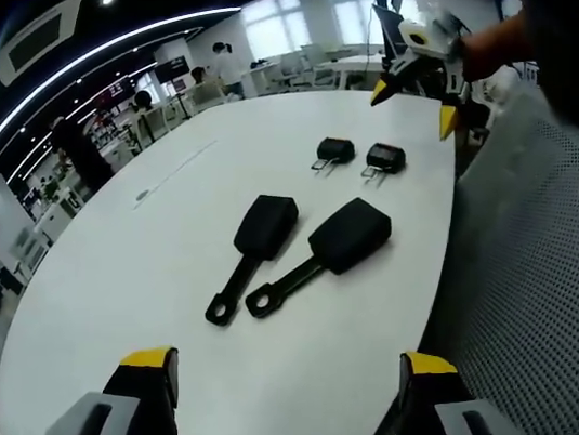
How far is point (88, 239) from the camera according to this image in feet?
1.265

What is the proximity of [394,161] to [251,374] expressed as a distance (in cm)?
30.4

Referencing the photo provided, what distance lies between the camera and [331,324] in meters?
0.172

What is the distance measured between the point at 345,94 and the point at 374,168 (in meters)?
0.436

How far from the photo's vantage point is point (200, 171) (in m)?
0.428

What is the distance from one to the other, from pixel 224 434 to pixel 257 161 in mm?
386

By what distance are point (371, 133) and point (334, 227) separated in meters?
0.270

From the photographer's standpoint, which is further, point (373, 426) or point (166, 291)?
point (166, 291)

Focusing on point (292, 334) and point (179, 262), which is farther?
point (179, 262)

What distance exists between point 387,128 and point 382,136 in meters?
0.046

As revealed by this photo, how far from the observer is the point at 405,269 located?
191mm

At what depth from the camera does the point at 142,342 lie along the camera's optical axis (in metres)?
0.187

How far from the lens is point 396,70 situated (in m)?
0.280

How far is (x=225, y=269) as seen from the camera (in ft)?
0.780

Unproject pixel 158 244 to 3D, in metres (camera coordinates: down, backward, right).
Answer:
(0.035, -0.298, -0.193)

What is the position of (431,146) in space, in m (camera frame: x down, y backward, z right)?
(-0.129, -0.330, 0.243)

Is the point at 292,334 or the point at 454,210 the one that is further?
the point at 454,210

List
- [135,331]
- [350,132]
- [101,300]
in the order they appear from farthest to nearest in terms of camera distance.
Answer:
[350,132]
[101,300]
[135,331]

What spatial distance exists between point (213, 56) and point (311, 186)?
4227 millimetres

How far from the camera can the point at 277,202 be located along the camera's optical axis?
25.1cm

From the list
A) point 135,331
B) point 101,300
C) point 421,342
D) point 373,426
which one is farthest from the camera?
point 101,300

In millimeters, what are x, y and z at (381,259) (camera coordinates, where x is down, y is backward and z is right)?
(38, -206, 89)

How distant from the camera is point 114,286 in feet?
0.848
